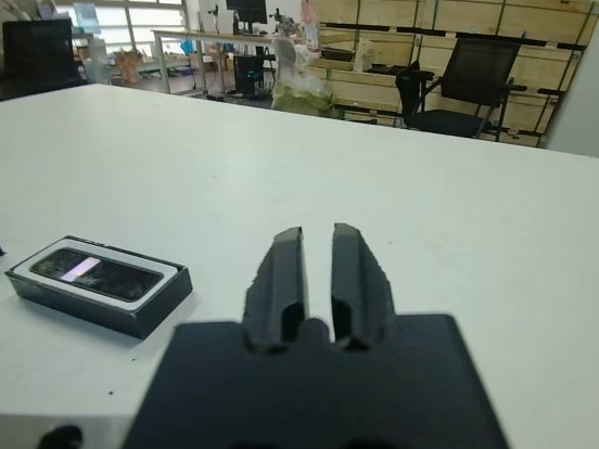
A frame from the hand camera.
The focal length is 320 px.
Operator: I'd like the distance from the camera to the box at (149, 302). Answer in cm.
Robot: 19.5 cm.
Operator: Is the surface at (228, 131) more distant from the camera than 90 cm?
Robot: No.
Operator: what is distance of the surface at (60, 423) to the camera
Answer in cm.
Robot: 15.2 cm.
Operator: Looking at this photo, what's the depth of the surface at (581, 29) in cm?
Robot: 186.8 cm.
Operator: Okay, the surface at (524, 89) versus the surface at (36, 255): which one's closer to the camera?
Robot: The surface at (36, 255).
Operator: i need the depth for the surface at (208, 248)
Answer in cm.
Robot: 27.9 cm.
Operator: Find the distance between the surface at (302, 58) and the camera. Answer in cm.
Robot: 250.6 cm.
